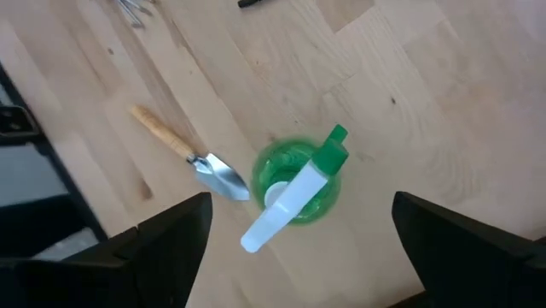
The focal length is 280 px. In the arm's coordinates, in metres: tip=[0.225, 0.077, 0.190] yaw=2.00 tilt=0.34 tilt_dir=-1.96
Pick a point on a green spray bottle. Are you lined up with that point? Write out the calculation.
Green spray bottle: at (295, 188)
Where the gripper would land: (313, 178)
Gap right in the image ≈ -0.011 m
Gap up in the image ≈ -0.007 m
Image right, in the arm's axes = (cos(yaw), sin(yaw)) = (cos(2.00), sin(2.00)) = (-0.416, 0.909)
Image up, in the arm's axes = (-sin(yaw), cos(yaw)) = (-0.909, -0.416)
Move = gap right × image right + gap up × image up = -0.011 × (-0.416, 0.909) + (-0.007) × (-0.909, -0.416) = (0.011, -0.007) m
New position = tip + move = (0.225, 0.077) + (0.011, -0.007) = (0.236, 0.070) m
Length of the move = √(0.011² + (-0.007)²) = 0.013 m
Lined up (within 0.02 m)? 0.013 < 0.02, so yes
